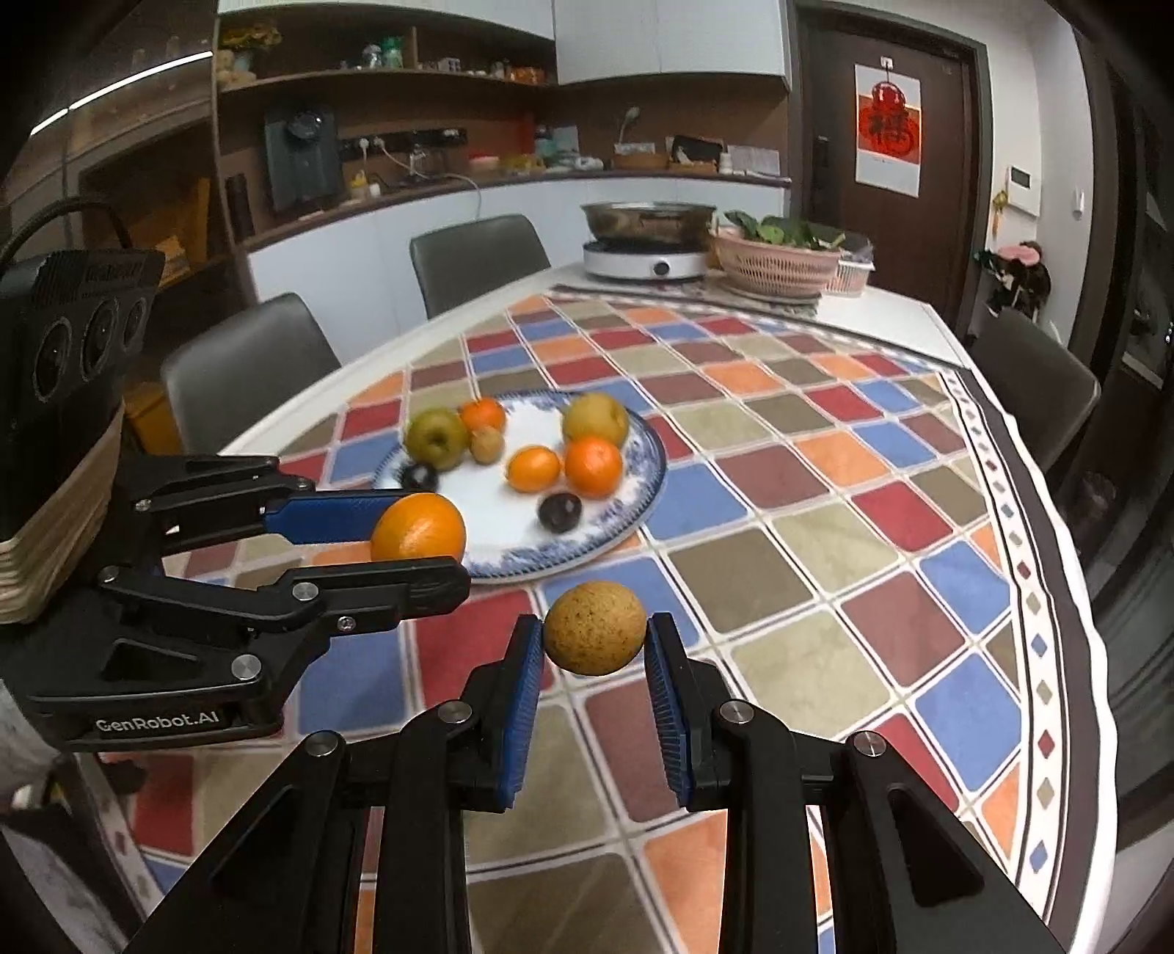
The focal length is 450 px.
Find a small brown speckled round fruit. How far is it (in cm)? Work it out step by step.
Location: (595, 639)
Opposite edges: (544, 628), (646, 628)
Span in the image = 646 - 544 = 102 px
Real span: about 2.7 cm
Distance = focal length * real span / span in the image = 450 * 2.7 / 102 = 11.9 cm
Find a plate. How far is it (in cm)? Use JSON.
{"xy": [646, 484], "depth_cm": 29.2}
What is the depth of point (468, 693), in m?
0.09
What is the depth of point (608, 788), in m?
0.16
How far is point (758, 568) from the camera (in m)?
0.25
